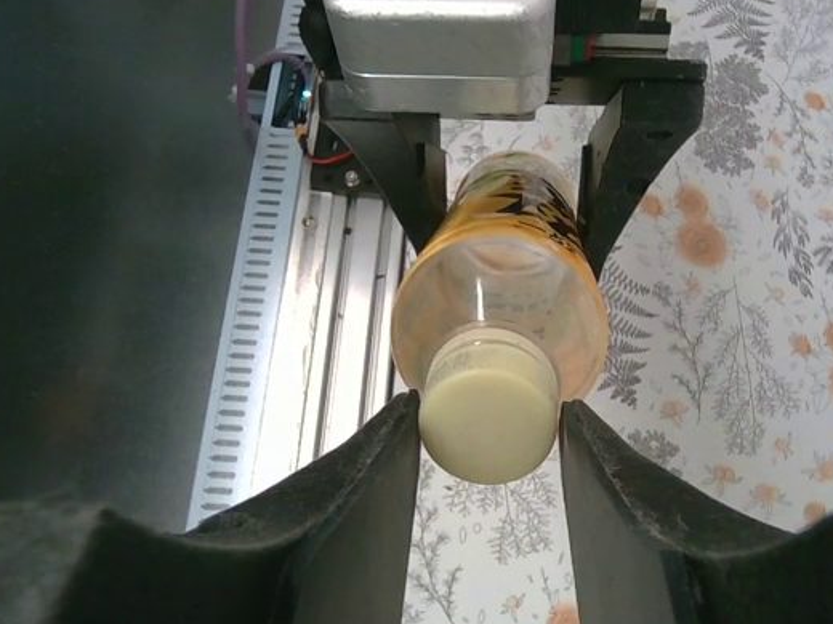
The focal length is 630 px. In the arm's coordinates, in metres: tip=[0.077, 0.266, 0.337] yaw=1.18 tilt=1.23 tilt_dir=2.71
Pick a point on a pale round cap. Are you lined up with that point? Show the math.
Pale round cap: at (487, 416)
Going straight down, the gripper lands at: (489, 411)
Error right in the image ≈ -0.002 m
Error up in the image ≈ -0.004 m
Image right, in the arm's axes = (cos(yaw), sin(yaw)) = (cos(1.18), sin(1.18)) = (0.381, 0.925)
Image up, in the arm's axes = (-sin(yaw), cos(yaw)) = (-0.925, 0.381)
Move = error right * image right + error up * image up = -0.002 * (0.381, 0.925) + (-0.004) * (-0.925, 0.381) = (0.003, -0.003) m
Goal = tip + move = (0.077, 0.266) + (0.003, -0.003) = (0.080, 0.263) m
Distance to move = sqrt(0.003^2 + (-0.003)^2) = 0.004 m
Lined up (within 0.02 m)? 0.004 < 0.02, so yes
